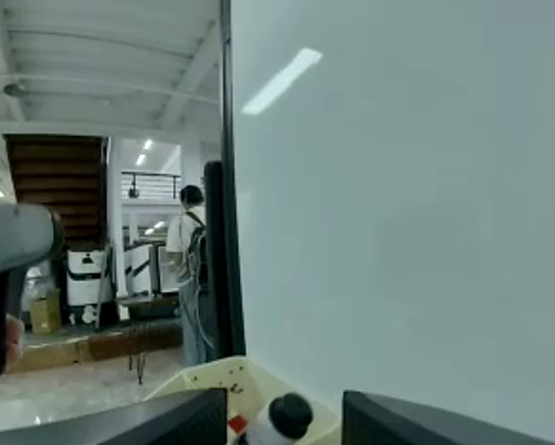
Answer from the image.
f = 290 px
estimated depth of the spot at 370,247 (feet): 0.4
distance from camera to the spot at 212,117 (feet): 10.5
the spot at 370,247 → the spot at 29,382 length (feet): 10.9
